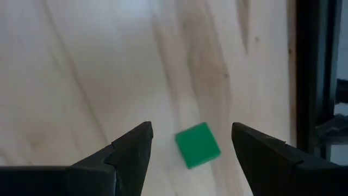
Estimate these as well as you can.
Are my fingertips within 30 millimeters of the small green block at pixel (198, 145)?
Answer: no
